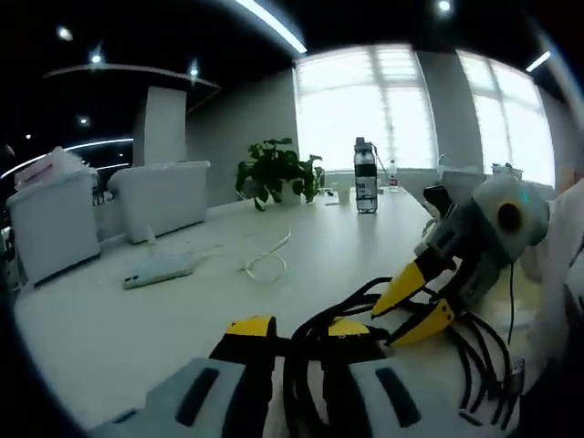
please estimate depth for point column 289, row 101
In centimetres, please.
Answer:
233 centimetres
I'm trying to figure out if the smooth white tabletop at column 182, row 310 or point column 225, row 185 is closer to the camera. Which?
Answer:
the smooth white tabletop at column 182, row 310
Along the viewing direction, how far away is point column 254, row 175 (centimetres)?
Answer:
84 centimetres
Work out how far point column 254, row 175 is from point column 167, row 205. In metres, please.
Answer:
0.41 metres
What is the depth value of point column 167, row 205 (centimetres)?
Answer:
56 centimetres
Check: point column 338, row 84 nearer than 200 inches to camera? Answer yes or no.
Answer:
yes
